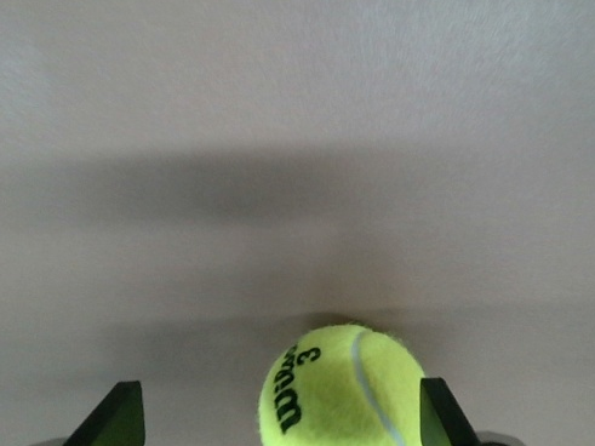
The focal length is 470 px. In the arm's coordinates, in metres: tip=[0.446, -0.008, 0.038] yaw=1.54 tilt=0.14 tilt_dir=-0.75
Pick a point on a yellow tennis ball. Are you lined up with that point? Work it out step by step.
Yellow tennis ball: at (343, 413)
Where the gripper would land: (284, 380)
Gap right in the picture: about 0.021 m
Gap up in the picture: about -0.003 m
Picture right, in the arm's axes = (cos(yaw), sin(yaw)) = (cos(1.54), sin(1.54)) = (0.031, 1.000)
Picture up, in the arm's axes = (-sin(yaw), cos(yaw)) = (-1.000, 0.031)
Move = gap right * picture right + gap up * picture up = 0.021 * (0.031, 1.000) + (-0.003) * (-1.000, 0.031) = (0.004, 0.021) m
Goal = tip + move = (0.446, -0.008) + (0.004, 0.021) = (0.450, 0.013) m
Distance to move = sqrt(0.004^2 + 0.021^2) = 0.021 m
Lined up (within 0.02 m)? 0.021 >= 0.02, so no
